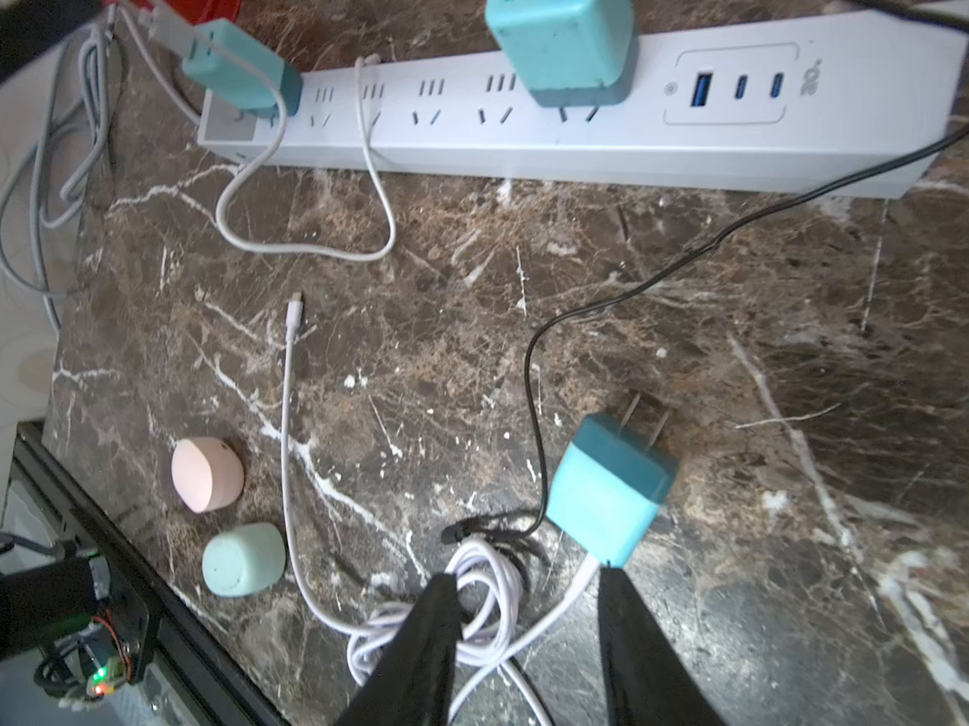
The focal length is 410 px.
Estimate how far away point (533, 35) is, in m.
0.134
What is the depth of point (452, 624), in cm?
8.9
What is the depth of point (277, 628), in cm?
28.3
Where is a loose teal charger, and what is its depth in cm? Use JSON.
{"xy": [610, 487], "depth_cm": 15.7}
